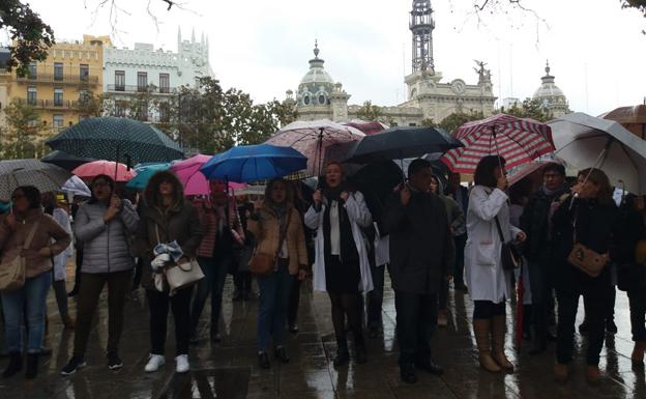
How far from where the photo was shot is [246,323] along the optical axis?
7168 mm

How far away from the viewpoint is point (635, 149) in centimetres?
420

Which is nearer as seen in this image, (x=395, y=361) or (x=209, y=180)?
(x=395, y=361)

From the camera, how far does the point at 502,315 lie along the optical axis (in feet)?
16.0

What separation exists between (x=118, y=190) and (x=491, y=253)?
14.9 ft

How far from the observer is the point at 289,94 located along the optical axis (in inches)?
2635

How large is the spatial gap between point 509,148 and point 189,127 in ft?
83.1

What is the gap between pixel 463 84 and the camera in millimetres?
70000

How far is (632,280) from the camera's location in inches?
190

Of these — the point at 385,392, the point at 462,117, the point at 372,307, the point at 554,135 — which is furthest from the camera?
the point at 462,117

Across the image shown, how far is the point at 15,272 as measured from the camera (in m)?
5.06

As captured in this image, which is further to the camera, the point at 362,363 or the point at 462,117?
the point at 462,117

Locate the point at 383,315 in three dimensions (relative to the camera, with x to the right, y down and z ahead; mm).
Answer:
(790, 1513, 7340)

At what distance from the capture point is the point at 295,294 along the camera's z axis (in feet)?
22.0

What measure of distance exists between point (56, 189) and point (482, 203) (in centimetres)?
413

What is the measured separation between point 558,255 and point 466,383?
1.33m

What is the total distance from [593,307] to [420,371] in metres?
1.54

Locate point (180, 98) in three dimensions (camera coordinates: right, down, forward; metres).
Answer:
(-7.92, -5.59, 31.31)

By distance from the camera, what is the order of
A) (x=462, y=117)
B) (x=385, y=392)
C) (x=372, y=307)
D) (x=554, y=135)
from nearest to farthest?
1. (x=385, y=392)
2. (x=554, y=135)
3. (x=372, y=307)
4. (x=462, y=117)

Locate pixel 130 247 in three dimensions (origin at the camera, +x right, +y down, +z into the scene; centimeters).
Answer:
(-180, 45, 527)

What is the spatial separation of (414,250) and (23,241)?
11.8ft

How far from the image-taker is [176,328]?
5254 millimetres

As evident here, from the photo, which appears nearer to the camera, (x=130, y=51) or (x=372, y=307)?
(x=372, y=307)
